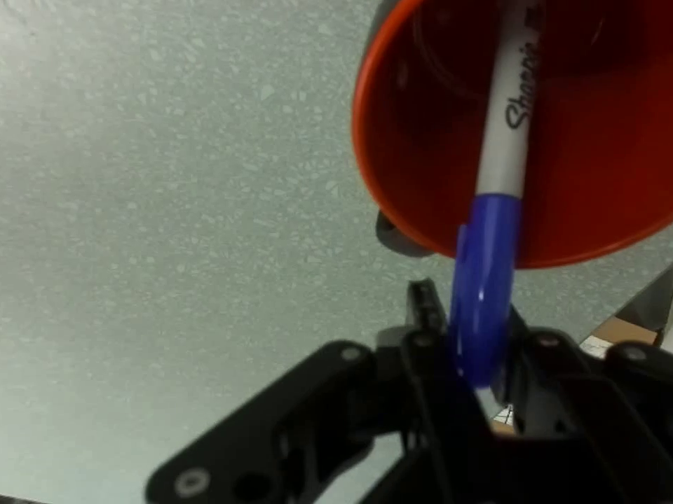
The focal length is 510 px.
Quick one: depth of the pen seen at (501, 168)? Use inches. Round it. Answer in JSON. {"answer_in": 5}
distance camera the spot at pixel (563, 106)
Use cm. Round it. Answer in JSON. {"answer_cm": 17}
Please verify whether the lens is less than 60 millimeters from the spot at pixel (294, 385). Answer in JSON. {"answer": false}
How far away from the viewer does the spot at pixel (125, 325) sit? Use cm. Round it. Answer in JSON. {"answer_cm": 34}
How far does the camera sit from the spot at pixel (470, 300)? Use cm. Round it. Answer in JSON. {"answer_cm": 13}
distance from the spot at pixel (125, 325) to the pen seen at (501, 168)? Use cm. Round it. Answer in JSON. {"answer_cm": 28}
